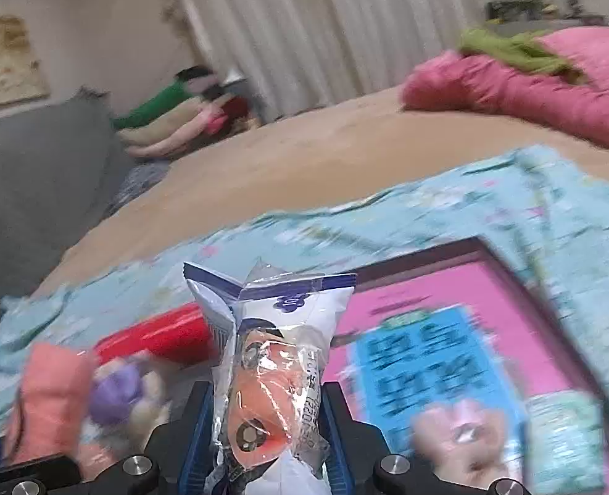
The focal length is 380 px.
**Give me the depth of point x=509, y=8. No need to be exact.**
around 2.4 m

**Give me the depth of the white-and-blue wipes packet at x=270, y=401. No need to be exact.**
around 0.1 m

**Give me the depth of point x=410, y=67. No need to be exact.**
around 2.8 m

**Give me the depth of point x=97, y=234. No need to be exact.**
around 1.1 m

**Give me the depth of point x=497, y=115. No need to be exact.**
around 0.9 m

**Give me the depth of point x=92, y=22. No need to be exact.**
around 2.3 m

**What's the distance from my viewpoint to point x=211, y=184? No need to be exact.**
around 1.1 m

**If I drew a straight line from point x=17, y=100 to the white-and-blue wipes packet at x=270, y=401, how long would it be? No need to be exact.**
around 2.0 m

